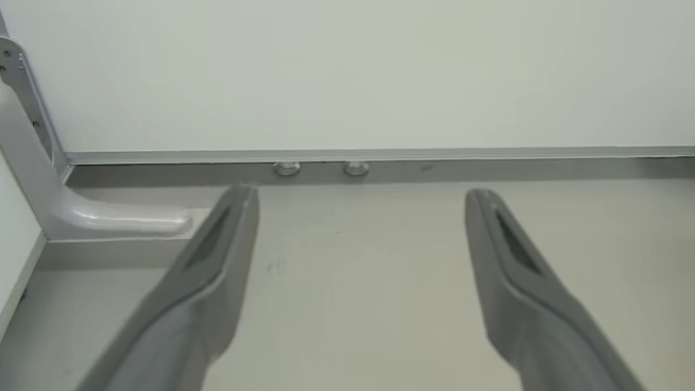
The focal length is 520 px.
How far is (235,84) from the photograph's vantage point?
0.597 metres

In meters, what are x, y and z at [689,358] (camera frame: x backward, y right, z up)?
(-0.576, 0.380, -0.181)

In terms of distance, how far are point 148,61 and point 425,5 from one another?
0.310 meters

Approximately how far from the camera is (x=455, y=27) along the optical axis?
22.60 inches

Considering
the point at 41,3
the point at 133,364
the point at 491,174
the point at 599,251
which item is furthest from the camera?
the point at 491,174

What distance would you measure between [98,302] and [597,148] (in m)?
0.670

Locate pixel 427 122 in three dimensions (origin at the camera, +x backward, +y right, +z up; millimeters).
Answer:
(-664, 104, 94)

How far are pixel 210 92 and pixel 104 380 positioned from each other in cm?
56.9

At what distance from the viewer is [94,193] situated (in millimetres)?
700

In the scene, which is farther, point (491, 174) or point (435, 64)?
point (491, 174)

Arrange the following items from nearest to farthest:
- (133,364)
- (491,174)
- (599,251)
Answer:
(133,364), (599,251), (491,174)

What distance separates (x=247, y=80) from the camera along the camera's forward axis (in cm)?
59.4

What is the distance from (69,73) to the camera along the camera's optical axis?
567 millimetres

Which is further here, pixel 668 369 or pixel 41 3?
pixel 668 369

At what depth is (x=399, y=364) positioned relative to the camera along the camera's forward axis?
1.817 ft

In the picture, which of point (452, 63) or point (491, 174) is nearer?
point (452, 63)

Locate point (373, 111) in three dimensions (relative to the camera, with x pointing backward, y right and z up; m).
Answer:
(-0.641, 0.033, 0.105)

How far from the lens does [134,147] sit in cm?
64.7

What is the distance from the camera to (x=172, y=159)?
66.5 centimetres

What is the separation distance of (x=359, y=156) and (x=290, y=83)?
14.5 cm

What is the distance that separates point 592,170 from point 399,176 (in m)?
0.308

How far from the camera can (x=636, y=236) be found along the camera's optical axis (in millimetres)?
709

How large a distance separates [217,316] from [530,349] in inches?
1.92
